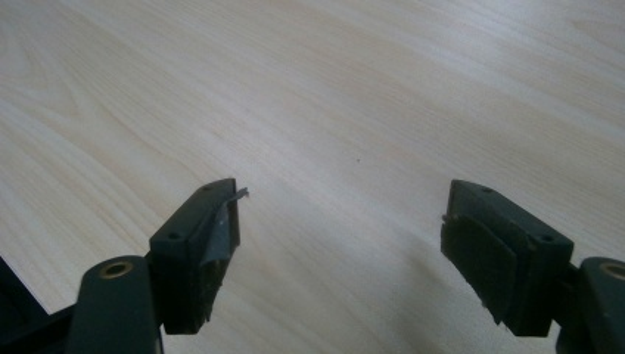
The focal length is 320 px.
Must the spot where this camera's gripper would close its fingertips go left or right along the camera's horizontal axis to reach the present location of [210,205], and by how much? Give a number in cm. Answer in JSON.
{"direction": "left", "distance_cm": 3.5}

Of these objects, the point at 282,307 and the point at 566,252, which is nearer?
the point at 566,252

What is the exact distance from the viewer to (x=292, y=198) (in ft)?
0.45

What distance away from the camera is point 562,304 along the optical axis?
0.06 meters

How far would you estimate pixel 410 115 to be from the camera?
5.94 inches

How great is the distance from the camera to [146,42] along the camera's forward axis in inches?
7.24

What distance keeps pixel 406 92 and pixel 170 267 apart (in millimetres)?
132

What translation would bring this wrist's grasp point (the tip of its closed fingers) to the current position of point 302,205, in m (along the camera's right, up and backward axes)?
(-0.013, -0.006, -0.023)

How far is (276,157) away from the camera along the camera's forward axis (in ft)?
0.48

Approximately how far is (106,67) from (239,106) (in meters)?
0.09

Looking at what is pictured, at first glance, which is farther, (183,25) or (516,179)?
(183,25)

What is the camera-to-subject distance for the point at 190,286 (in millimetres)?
68

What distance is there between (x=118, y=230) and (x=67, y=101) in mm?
86

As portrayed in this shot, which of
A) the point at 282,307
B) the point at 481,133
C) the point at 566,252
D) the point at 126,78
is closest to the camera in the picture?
the point at 566,252

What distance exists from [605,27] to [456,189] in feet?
0.52

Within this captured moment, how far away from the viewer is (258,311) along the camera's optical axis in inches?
4.69

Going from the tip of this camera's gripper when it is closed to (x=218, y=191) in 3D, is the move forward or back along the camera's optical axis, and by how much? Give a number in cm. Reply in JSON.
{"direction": "back", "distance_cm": 2.3}

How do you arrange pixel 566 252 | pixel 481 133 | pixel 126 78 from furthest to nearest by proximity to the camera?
1. pixel 126 78
2. pixel 481 133
3. pixel 566 252

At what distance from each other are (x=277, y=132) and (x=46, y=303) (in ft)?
0.38

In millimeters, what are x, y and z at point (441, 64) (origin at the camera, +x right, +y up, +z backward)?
(66, 57, -162)

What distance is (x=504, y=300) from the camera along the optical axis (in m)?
0.07

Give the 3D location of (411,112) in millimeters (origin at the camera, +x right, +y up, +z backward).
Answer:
(47, 30, -152)

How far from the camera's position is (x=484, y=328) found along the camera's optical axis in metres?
0.11

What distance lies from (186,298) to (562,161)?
0.15 meters

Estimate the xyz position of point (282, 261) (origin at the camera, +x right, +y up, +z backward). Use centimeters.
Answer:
(-1.2, -3.4, -12.6)

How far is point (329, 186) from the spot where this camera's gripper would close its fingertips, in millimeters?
26
